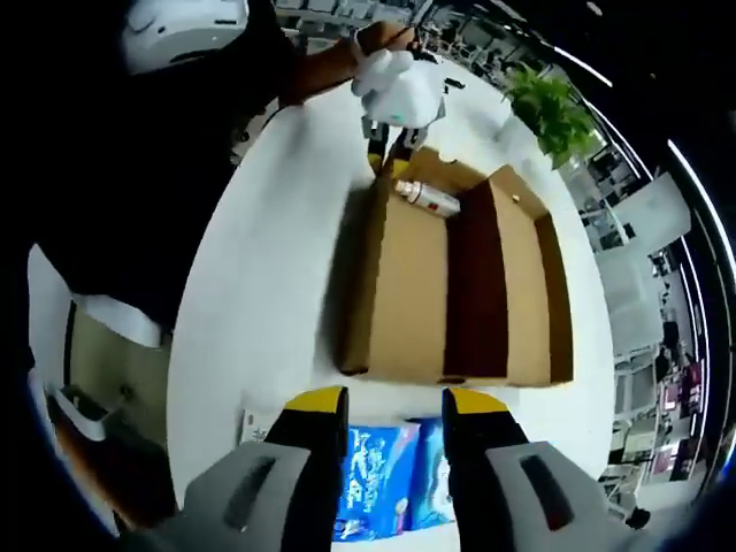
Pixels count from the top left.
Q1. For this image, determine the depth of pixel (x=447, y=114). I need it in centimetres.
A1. 51.9 cm

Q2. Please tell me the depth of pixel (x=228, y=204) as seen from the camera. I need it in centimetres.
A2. 24.7 cm

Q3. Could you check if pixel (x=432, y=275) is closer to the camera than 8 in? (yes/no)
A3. no

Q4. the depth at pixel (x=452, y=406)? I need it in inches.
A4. 3.5 in

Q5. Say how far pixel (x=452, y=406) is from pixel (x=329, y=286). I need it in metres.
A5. 0.199 m

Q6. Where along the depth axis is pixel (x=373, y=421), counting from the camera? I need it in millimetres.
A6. 224 mm

